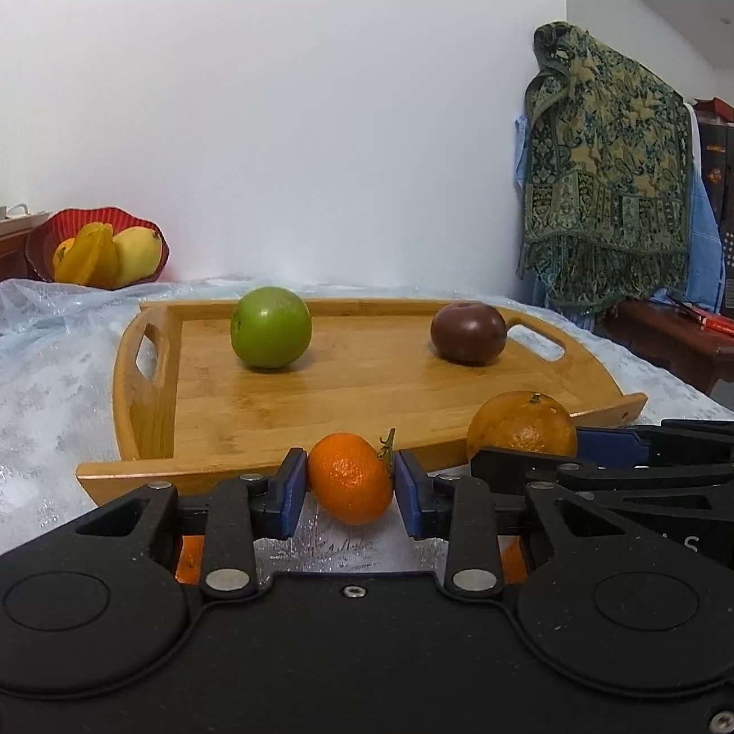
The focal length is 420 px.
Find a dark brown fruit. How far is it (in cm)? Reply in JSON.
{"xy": [467, 330], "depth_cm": 33.8}
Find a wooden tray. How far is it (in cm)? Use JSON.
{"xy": [209, 419], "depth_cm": 23.8}
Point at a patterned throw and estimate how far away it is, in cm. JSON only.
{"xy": [608, 182], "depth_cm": 75.4}
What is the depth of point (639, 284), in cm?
80.7
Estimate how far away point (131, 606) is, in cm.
4.8
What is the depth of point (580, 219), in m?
0.710
